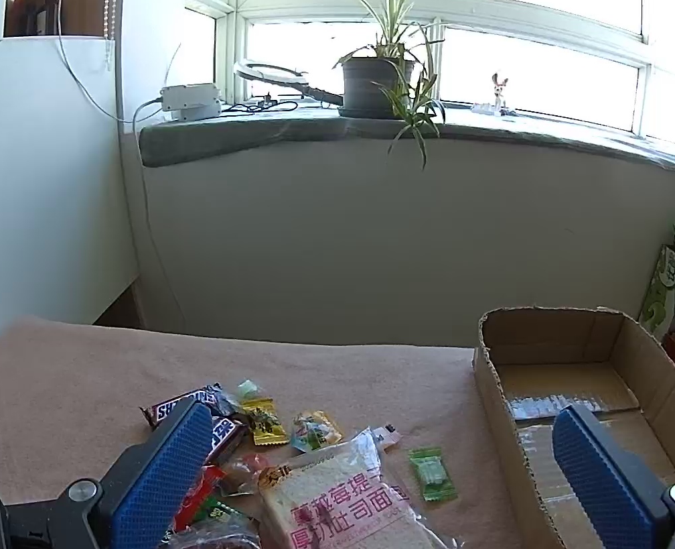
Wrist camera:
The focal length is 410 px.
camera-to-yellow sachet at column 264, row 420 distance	31.8 cm
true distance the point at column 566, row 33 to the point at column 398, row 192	111.4 cm
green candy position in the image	column 433, row 473
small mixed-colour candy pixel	column 316, row 430
